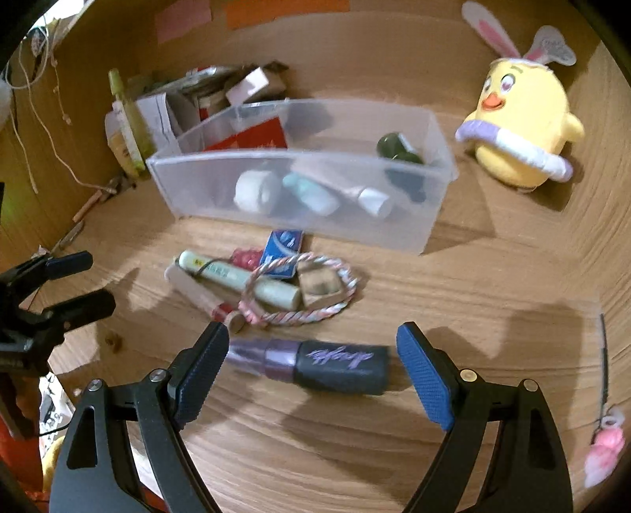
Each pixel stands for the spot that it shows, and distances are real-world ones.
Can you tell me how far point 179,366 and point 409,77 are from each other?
1.387 feet

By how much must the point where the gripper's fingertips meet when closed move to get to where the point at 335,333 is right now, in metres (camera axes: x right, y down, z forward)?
(0.014, 0.006, 0.013)

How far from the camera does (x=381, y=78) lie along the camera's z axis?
0.28 m

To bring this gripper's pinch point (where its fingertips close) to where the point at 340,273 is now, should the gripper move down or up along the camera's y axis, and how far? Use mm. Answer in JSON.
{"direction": "up", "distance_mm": 29}

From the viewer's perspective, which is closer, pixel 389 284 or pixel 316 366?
pixel 316 366

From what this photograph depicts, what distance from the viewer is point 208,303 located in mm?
147

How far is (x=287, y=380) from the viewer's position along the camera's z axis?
11.0 centimetres

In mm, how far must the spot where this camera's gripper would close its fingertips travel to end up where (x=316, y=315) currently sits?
19

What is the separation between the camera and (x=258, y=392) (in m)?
0.12

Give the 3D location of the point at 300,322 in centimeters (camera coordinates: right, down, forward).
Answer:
(-0.6, 3.7, 14.7)

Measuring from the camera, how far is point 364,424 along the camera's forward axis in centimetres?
10.4

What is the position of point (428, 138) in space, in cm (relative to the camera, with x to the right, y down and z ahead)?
(12.3, -12.8, 20.8)

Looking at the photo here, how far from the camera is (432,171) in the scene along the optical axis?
0.12 metres

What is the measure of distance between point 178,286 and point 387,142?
0.23m

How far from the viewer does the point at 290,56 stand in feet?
0.95

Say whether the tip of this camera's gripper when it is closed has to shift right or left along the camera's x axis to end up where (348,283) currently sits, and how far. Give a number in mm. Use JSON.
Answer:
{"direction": "right", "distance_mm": 23}

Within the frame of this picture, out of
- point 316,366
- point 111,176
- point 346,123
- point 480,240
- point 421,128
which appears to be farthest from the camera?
point 111,176

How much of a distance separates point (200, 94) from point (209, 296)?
12.40 inches

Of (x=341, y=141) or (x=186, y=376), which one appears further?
(x=341, y=141)

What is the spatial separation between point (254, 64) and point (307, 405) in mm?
438

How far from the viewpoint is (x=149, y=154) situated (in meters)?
0.32

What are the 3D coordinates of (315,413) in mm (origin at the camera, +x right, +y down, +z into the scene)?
(3, 80, 111)

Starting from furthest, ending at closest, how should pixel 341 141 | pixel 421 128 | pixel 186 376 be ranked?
1. pixel 341 141
2. pixel 421 128
3. pixel 186 376

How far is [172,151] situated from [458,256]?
28.4 cm

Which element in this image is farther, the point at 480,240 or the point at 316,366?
the point at 480,240

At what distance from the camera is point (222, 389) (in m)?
0.12

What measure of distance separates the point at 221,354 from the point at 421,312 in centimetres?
12.0
